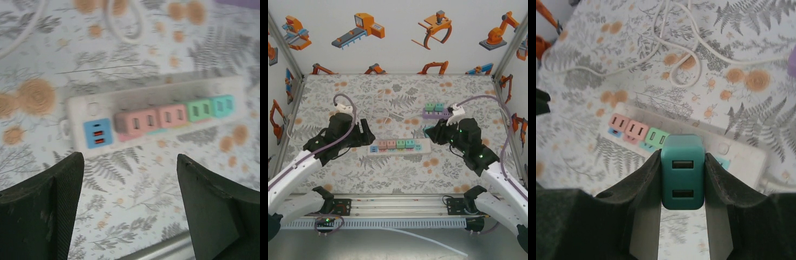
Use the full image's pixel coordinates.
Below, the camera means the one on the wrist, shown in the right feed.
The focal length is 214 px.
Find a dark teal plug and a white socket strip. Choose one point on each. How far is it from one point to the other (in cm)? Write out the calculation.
Dark teal plug: at (682, 181), depth ≈ 12.0 cm
White socket strip: at (745, 154), depth ≈ 29.7 cm
Difference across the image ≈ 8.5 cm
Depth difference = 29.7 - 12.0 = 17.7 cm
Straight-line distance = √(difference across the image² + depth difference²) = √(8.5² + 17.7²) = 19.6 cm
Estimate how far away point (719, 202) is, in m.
0.065
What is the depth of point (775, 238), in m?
0.034
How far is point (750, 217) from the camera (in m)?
0.046
